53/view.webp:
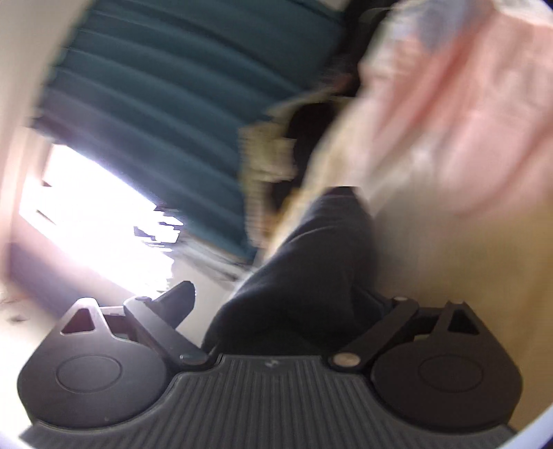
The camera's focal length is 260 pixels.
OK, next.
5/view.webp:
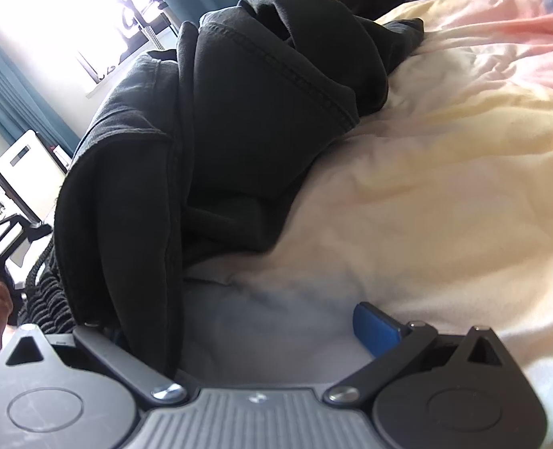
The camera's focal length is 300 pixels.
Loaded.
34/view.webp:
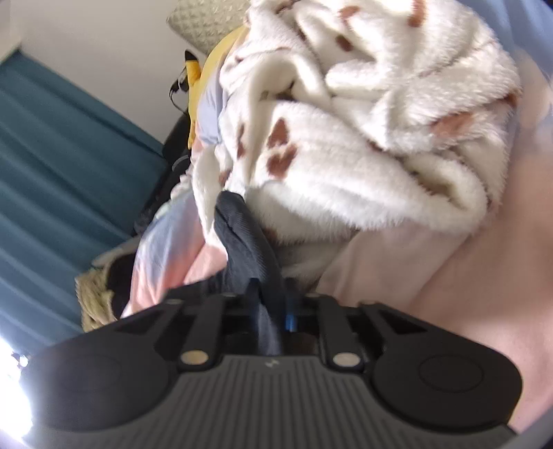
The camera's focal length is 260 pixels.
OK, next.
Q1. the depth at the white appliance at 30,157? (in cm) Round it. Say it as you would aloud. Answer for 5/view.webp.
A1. Ninety-five centimetres.

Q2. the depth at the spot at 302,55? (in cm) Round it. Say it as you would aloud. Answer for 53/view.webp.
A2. One hundred thirty-four centimetres.

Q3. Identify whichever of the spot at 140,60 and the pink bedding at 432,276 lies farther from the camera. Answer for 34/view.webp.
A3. The spot at 140,60.

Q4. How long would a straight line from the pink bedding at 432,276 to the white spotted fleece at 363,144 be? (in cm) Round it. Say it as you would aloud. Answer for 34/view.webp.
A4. Seven centimetres.

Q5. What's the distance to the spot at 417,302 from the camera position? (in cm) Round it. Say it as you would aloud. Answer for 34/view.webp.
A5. Ten centimetres.

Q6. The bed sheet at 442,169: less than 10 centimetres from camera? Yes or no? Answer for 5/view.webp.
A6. No.

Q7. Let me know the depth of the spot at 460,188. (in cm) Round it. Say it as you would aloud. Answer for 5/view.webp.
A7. Seventeen centimetres.

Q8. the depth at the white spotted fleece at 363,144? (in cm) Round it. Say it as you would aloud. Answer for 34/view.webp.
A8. Eleven centimetres.

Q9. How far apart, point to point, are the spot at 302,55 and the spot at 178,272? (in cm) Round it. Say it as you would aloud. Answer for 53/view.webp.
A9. One hundred sixty-three centimetres.

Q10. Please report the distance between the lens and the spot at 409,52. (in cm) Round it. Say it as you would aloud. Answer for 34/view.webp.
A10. Ten centimetres.

